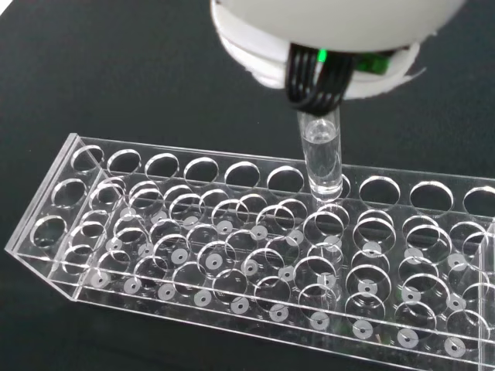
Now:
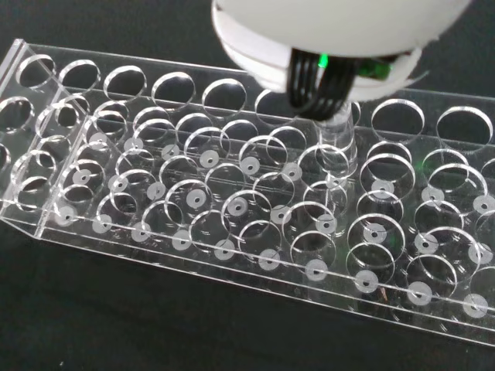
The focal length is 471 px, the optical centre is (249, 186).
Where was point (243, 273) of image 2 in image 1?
[257, 323]
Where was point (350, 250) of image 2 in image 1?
[348, 299]
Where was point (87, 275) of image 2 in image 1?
[121, 330]
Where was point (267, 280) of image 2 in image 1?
[278, 328]
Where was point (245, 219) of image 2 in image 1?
[256, 279]
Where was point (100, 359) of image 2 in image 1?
out of view
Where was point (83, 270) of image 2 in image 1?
[118, 326]
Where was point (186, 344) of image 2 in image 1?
out of view
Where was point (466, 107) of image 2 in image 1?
[432, 182]
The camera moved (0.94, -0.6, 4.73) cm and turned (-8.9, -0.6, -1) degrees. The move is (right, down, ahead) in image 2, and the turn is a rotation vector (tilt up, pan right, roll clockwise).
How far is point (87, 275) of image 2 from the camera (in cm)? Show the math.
Match in image 1: (121, 330)
Lens distortion: small
With the camera's turn undone = (121, 330) rotated by (8.9, 0.6, 1) degrees = (129, 251)
Shift in x = 129 − 87 = 42 px
Pixels from centre = 129 − 249 = -120 px
Depth = (focal length × move right − pixels from centre × move ahead) ÷ shift = (471 × 0.94 − (-120) × 4.73) ÷ 42 = (442.74 − (-567.6)) ÷ 42 = 1010.34 ÷ 42 = 24.1 cm
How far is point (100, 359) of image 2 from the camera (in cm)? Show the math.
Match in image 1: out of view, so can't triangulate
Estimated depth ≈ 22.2 cm
